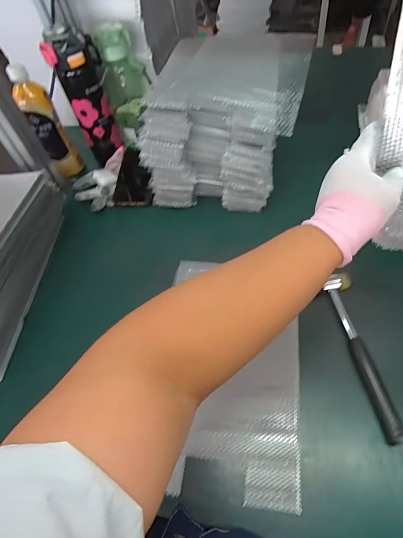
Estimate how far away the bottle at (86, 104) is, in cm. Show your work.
Edges: (54, 26), (117, 149)
Real size ≈ 27.7 cm
Size in the image = √((117 - 54)² + (149 - 26)²) = 138 px
Focal length ≈ 320 px
Depth = focal length · real size / size in the image = 320 · 27.7 / 138 = 64.2 cm
